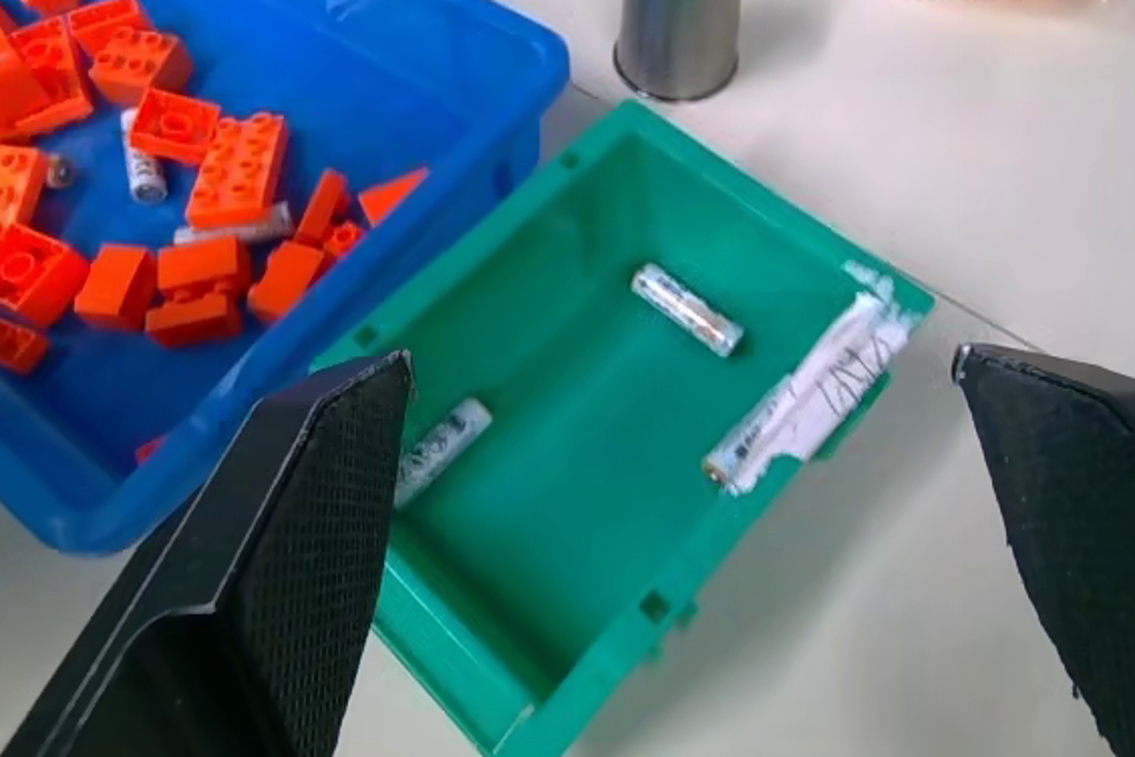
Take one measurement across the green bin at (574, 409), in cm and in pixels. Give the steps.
True size ~ 11.7 cm
Edge pixels: (423, 272), (730, 550)
Apparent size = sqrt((730 - 423)**2 + (550 - 272)**2) = 414 px
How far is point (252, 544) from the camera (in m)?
0.061
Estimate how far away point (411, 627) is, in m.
0.213
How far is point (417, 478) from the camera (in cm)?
26.3
